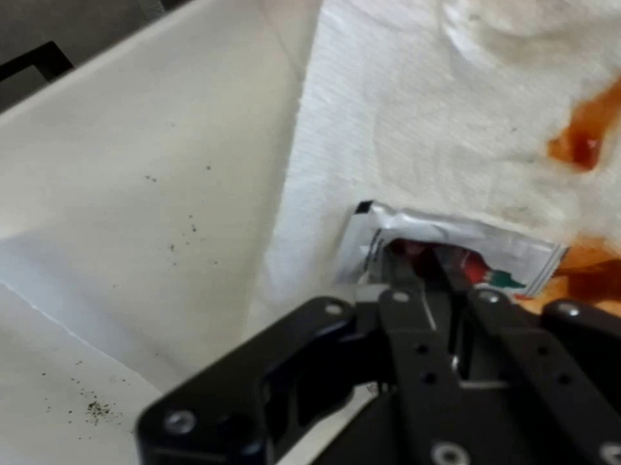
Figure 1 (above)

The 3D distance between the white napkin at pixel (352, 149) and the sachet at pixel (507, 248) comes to 6.5 cm.
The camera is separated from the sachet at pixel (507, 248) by 16.1 cm.
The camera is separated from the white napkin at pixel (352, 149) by 14.6 cm.
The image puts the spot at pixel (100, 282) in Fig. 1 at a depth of 19.1 cm.
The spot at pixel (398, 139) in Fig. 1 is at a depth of 14.3 cm.
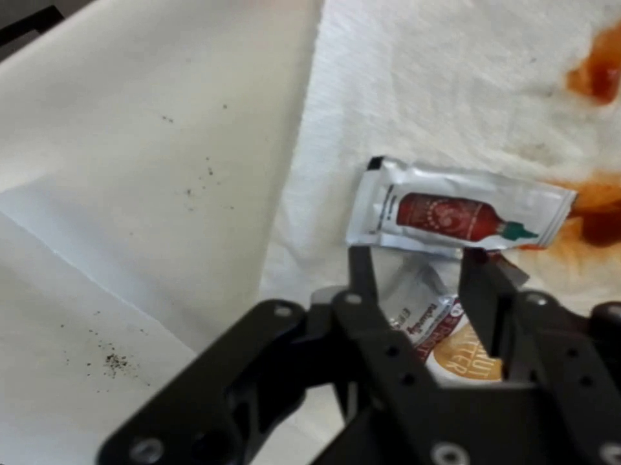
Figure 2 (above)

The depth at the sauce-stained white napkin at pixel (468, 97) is 14.6 cm.
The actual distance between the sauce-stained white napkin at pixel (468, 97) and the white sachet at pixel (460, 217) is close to 4.4 cm.
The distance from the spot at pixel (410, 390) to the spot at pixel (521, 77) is 10.5 cm.
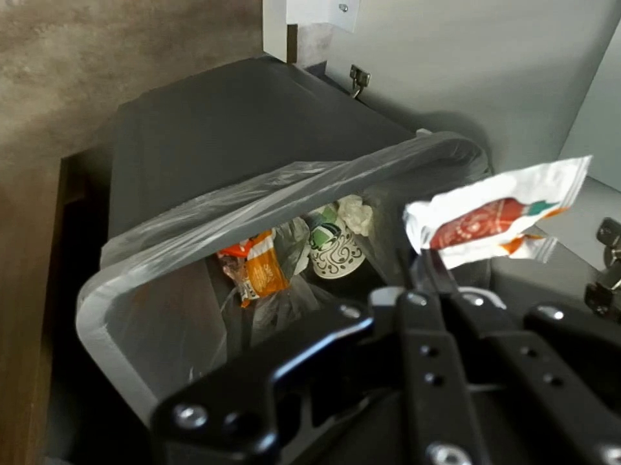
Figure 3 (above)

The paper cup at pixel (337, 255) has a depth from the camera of 66.5 cm.
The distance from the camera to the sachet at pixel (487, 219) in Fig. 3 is 15.4 cm.
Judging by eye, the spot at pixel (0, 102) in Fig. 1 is 38.0 cm from the camera.
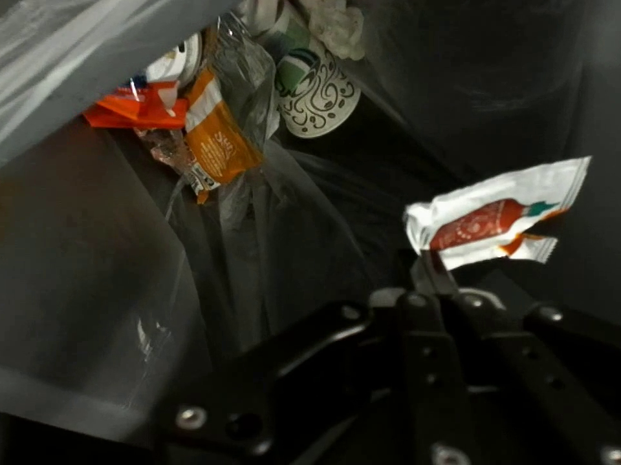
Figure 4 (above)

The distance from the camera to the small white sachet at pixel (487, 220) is 15.5 cm.
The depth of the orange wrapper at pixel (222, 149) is 39.2 cm.
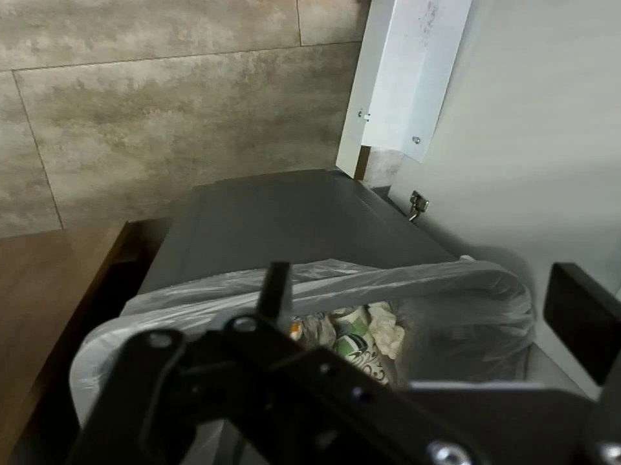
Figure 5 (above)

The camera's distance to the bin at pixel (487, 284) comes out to 40.5 cm.
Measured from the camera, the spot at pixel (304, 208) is 61.9 cm away.
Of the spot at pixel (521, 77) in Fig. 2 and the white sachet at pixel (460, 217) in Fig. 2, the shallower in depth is the spot at pixel (521, 77) in Fig. 2.
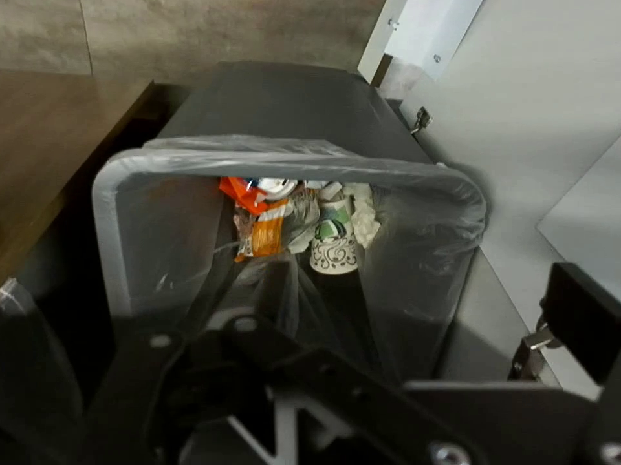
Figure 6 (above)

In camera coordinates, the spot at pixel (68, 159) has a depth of 55.9 cm.
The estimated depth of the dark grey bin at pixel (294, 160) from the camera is 45.5 cm.
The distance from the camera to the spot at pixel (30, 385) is 60.8 cm.
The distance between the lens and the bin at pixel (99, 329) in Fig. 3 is 38.3 cm.
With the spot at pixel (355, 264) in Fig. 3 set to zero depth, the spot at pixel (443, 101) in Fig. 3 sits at -15.2 cm.
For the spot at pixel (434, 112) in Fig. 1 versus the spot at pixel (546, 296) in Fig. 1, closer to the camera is the spot at pixel (434, 112) in Fig. 1.
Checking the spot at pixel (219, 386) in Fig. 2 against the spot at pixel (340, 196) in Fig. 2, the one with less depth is the spot at pixel (219, 386) in Fig. 2.
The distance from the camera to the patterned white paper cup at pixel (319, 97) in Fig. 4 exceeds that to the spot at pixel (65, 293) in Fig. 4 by 17.8 cm.
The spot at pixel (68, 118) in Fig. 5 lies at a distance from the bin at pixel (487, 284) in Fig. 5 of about 70.2 cm.
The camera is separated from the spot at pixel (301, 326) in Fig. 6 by 68.7 cm.
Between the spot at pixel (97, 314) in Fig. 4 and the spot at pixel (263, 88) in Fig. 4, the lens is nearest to the spot at pixel (97, 314) in Fig. 4.
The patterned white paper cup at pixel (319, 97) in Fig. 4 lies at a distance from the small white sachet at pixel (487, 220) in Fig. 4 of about 31.2 cm.
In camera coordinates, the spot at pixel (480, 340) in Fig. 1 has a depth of 12.5 cm.
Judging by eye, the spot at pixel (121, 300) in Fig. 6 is 52.9 cm from the camera.
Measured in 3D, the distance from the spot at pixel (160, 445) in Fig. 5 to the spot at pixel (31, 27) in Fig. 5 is 82.7 cm.
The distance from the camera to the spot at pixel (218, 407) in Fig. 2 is 8.8 cm.
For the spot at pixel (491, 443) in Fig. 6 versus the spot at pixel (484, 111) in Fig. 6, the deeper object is the spot at pixel (484, 111) in Fig. 6.
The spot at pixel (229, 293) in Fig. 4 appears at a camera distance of 45.3 cm.
